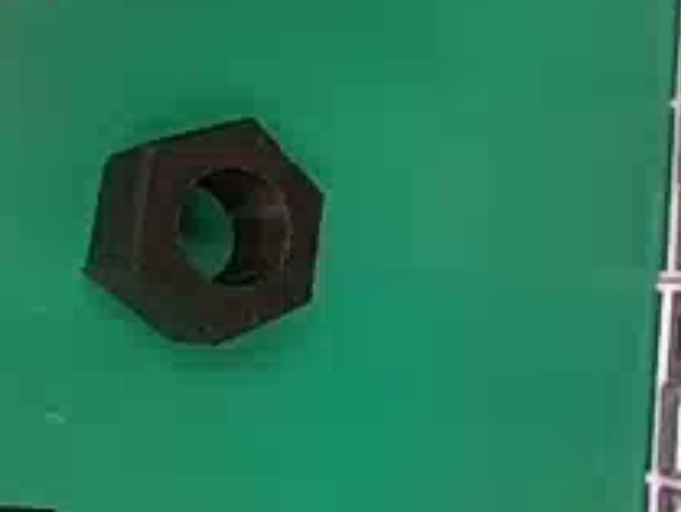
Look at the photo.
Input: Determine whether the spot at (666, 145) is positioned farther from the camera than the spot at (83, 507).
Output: Yes
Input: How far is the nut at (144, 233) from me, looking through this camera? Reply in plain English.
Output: The nut at (144, 233) appears at a camera distance of 0.273 m.
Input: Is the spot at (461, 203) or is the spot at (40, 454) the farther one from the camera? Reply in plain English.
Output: Of the spot at (461, 203) and the spot at (40, 454), the one sitting further away is the spot at (461, 203).
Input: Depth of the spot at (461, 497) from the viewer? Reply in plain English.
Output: From where the picture was taken, the spot at (461, 497) is about 0.445 m away.
